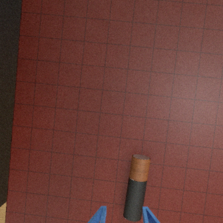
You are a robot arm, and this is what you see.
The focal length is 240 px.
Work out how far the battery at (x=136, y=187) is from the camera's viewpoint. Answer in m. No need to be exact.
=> ~0.26 meters
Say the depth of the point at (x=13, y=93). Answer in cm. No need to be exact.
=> ~40 centimeters
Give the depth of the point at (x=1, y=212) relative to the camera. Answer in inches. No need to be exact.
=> ~50 inches
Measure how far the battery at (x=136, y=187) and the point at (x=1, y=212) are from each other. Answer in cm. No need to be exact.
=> ~127 centimeters
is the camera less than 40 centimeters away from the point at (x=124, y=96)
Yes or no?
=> yes
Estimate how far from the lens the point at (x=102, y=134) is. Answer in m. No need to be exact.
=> ~0.28 meters
